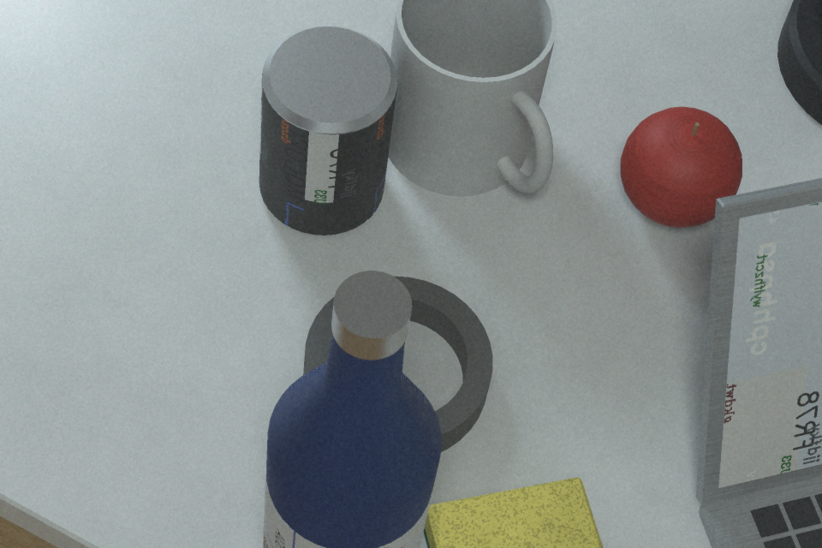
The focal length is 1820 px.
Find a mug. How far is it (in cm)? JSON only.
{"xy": [466, 113], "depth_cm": 101.7}
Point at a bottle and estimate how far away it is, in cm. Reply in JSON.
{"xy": [354, 434], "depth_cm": 74.5}
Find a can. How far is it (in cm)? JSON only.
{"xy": [325, 128], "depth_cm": 97.3}
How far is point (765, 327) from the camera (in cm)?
92.4
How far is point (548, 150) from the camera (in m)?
1.01
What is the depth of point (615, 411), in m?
1.02
